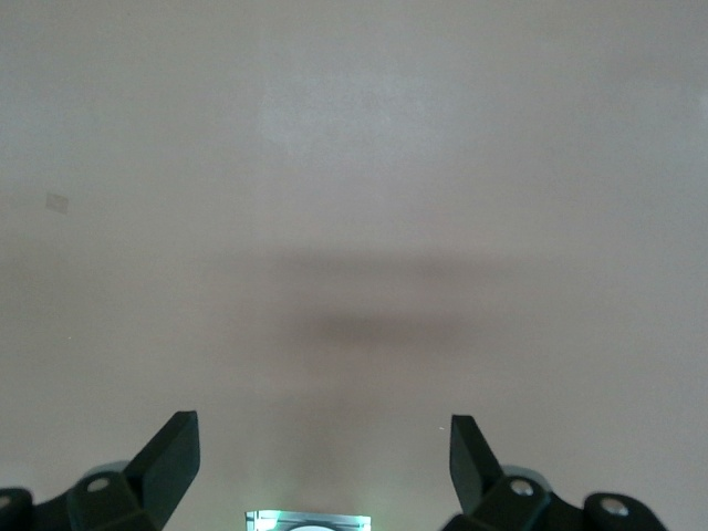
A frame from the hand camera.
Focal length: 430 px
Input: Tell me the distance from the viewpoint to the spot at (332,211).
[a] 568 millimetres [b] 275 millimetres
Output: [a]
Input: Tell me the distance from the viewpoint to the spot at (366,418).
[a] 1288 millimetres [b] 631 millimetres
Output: [b]
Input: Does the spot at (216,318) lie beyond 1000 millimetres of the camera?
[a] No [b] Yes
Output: [a]
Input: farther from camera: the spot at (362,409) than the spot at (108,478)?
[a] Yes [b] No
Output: [a]
